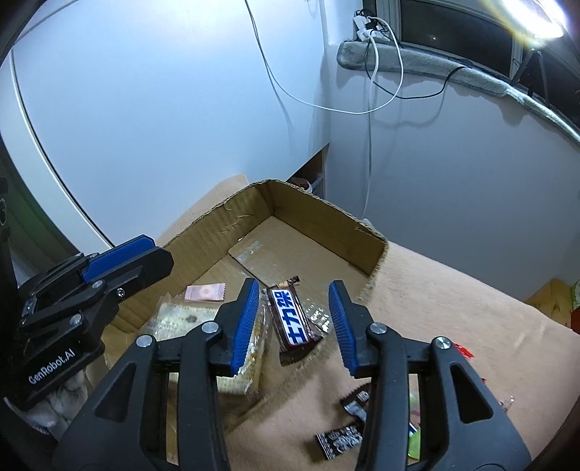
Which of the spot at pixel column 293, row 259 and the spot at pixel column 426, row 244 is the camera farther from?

The spot at pixel column 426, row 244.

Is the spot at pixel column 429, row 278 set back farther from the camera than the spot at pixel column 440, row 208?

Nope.

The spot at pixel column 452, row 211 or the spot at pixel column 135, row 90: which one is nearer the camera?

The spot at pixel column 135, row 90.

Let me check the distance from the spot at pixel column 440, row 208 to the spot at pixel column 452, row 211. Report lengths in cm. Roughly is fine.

4 centimetres.

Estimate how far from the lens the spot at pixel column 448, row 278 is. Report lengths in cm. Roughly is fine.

20 centimetres.

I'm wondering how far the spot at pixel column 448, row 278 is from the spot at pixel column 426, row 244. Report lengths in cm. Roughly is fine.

54 centimetres.

